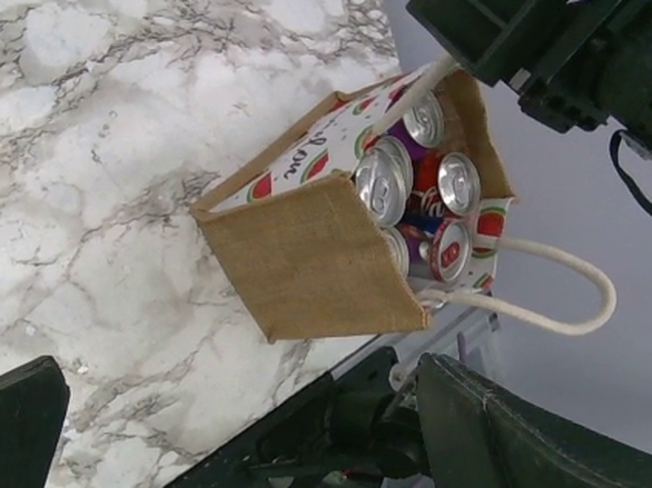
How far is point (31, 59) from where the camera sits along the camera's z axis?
401 millimetres

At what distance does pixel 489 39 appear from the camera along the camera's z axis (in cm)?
31.1

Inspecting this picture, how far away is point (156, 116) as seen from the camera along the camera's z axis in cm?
46.8

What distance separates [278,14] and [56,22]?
0.725 feet

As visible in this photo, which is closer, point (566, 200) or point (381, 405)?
point (381, 405)

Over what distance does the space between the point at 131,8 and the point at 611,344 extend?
0.606 metres

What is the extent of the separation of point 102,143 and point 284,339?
217 millimetres

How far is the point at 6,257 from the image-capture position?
0.374 m

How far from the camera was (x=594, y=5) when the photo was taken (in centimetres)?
27.9

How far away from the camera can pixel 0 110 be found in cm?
38.2

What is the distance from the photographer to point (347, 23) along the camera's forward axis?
0.645 m

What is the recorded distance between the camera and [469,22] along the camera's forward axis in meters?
0.319

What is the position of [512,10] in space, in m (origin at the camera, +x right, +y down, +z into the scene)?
(0.088, -0.111, 0.306)

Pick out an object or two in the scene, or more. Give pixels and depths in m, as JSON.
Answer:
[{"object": "bag", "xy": [318, 262], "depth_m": 0.441}]

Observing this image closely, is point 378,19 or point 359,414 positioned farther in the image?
point 378,19

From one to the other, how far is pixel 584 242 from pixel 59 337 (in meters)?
0.552

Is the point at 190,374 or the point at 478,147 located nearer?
the point at 190,374

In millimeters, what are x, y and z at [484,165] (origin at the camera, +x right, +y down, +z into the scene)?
(136, -67, 543)
